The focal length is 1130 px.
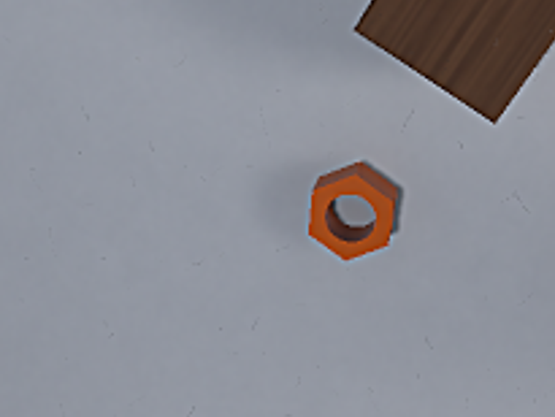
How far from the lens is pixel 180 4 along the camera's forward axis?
1.464ft

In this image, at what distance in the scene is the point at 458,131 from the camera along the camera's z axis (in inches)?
17.42

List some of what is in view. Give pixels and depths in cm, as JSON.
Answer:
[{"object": "nut", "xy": [342, 234], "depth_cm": 45.5}]

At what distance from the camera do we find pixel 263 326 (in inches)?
19.24

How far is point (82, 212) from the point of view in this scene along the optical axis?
1.593ft

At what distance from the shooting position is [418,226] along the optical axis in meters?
0.460

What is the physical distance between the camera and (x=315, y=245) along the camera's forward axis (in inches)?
18.54

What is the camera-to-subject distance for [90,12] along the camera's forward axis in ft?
1.491

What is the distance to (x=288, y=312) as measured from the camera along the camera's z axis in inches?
19.07
